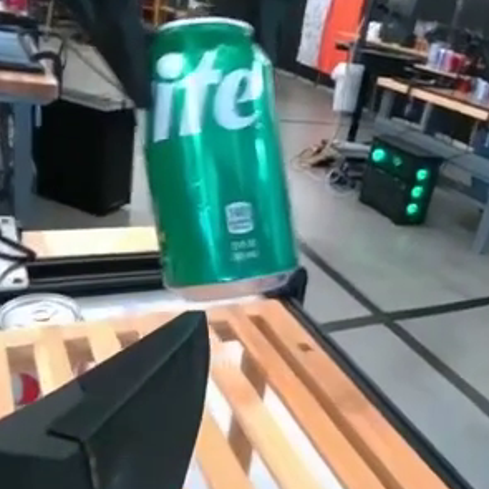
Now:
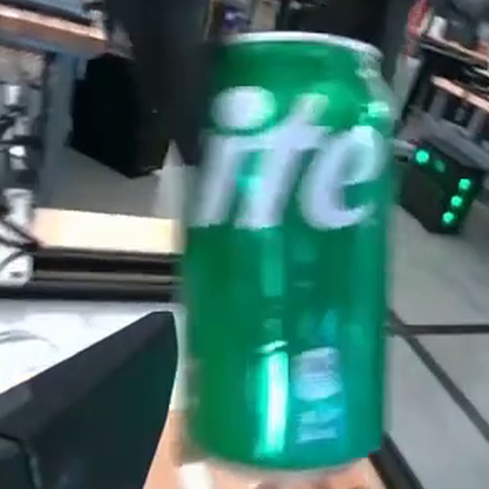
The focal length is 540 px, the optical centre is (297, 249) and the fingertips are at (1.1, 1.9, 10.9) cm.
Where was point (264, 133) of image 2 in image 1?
[184, 78]
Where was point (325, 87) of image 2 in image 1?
[219, 46]
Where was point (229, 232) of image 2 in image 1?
[172, 143]
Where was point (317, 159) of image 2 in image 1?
[219, 89]
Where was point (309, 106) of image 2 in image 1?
[210, 58]
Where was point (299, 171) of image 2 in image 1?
[209, 97]
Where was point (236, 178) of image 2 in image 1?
[171, 108]
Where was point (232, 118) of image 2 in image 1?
[164, 72]
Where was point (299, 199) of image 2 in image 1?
[212, 114]
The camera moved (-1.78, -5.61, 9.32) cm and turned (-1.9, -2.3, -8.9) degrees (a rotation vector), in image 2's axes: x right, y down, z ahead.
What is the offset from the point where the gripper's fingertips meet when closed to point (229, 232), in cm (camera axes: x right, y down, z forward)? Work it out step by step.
In image 1: (172, 143)
Lens distortion: small
With the camera's turn undone = (172, 143) rotated by (1.9, 2.3, 8.9) degrees = (213, 109)
Parallax in y = 109 - 232 = -123 px
Pixels from centre = 109 - 249 = -140 px
Depth = (focal length * move down - pixels from centre * move ahead) / parallax = (540 * (-5.61) - (-140) * 9.32) / (-123) = (-3029.4 - (-1304.8)) / (-123) = -1724.6 / (-123) = 14.0 cm
Right of the camera = (x - centre x) * depth / focal length = (229 - 297) * 14.0 / 540 = -1.8 cm
Down from the camera = (y - centre y) * depth / focal length = (232 - 249) * 14.0 / 540 = -0.4 cm
From the fingertips = (right, down, depth) - fingertips = (-1.8, -0.4, 14.0) - (1.1, 1.9, 10.9) = (-2.9, -2.3, 3.1) cm
Between the fingers? no
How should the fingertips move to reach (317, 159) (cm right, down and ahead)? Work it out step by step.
In image 1: (219, 89)
Lens distortion: small
With the camera's turn undone = (219, 89) rotated by (1.9, 2.3, 8.9) degrees = (267, 62)
Parallax in y = 62 - 159 = -97 px
Pixels from centre = 62 - 249 = -187 px
Depth = (focal length * move down - pixels from centre * move ahead) / parallax = (540 * (-5.61) - (-187) * 9.32) / (-97) = (-3029.4 - (-1742.84)) / (-97) = -1286.56 / (-97) = 13.3 cm
Right of the camera = (x - centre x) * depth / focal length = (317 - 297) * 13.3 / 540 = 0.5 cm
Down from the camera = (y - centre y) * depth / focal length = (159 - 249) * 13.3 / 540 = -2.2 cm
From the fingertips = (right, down, depth) - fingertips = (0.5, -2.2, 13.3) - (1.1, 1.9, 10.9) = (-0.6, -4.1, 2.4) cm
Between the fingers? no
